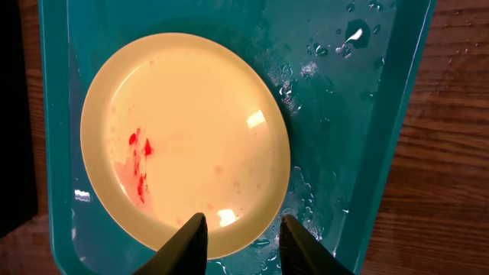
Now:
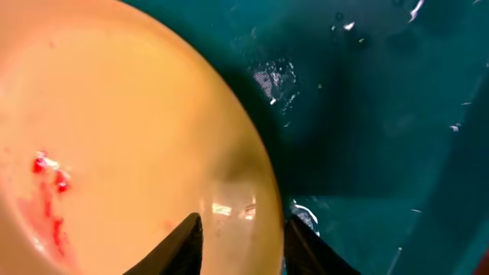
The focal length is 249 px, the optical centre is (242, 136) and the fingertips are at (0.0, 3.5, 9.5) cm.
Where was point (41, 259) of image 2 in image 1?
[129, 204]
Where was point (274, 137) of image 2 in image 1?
[287, 117]
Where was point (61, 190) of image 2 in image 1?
[147, 154]
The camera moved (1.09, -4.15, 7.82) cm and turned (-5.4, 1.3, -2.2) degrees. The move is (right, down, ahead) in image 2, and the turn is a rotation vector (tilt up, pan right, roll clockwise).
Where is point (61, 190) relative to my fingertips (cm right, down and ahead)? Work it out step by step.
In image 1: (147, 154)
Lens distortion: small
With the camera's turn undone = (147, 154) rotated by (5.4, -1.3, 2.2) degrees = (140, 127)
Parallax in x = 140 - 61 = 79 px
Pixels from centre = 140 - 242 = -102 px
Depth = (focal length * move right - pixels from centre * move ahead) / parallax = (249 * 1.09 - (-102) * 7.82) / 79 = (271.41 - (-797.64)) / 79 = 1069.05 / 79 = 13.5 cm
Right of the camera = (x - centre x) * depth / focal length = (61 - 242) * 13.5 / 249 = -9.8 cm
Down from the camera = (y - centre y) * depth / focal length = (190 - 136) * 13.5 / 249 = 2.9 cm
From the fingertips = (right, down, depth) - fingertips = (-9.8, 2.9, 13.5) - (0.0, 3.5, 9.5) = (-9.8, -0.6, 4.0) cm
Would closing now pinch that exact spot? no
